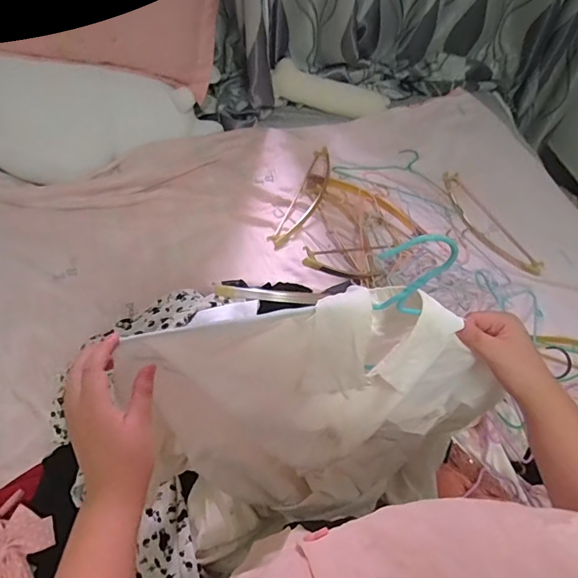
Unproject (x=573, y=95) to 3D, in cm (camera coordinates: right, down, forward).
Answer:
(97.4, -66.3, 155.4)

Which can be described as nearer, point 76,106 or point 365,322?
point 365,322

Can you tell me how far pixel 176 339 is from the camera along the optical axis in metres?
0.394

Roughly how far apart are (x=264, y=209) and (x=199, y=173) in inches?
8.12

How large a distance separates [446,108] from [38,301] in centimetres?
119.4

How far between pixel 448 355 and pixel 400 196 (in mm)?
807

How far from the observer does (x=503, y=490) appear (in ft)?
2.627

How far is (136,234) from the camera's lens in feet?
3.669

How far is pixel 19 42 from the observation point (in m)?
1.010

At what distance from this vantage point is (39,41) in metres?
1.026

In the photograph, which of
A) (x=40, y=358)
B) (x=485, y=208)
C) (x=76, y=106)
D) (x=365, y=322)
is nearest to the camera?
(x=365, y=322)

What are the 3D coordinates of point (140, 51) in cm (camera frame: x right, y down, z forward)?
(-36.6, -58.6, 111.9)

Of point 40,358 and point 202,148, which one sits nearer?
point 40,358

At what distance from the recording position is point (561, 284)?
1.071 meters

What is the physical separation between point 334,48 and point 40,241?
96.2 centimetres

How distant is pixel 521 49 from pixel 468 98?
294mm

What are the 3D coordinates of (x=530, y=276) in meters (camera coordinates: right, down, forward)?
(0.578, -0.031, 1.086)

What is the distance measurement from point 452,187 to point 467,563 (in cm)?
115.2

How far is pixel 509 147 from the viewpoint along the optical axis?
1.262m

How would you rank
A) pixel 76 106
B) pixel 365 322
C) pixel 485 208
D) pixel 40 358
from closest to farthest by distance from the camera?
1. pixel 365 322
2. pixel 40 358
3. pixel 76 106
4. pixel 485 208

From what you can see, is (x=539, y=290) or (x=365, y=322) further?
(x=539, y=290)

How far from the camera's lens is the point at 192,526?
0.686m

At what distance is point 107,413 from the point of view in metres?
0.358
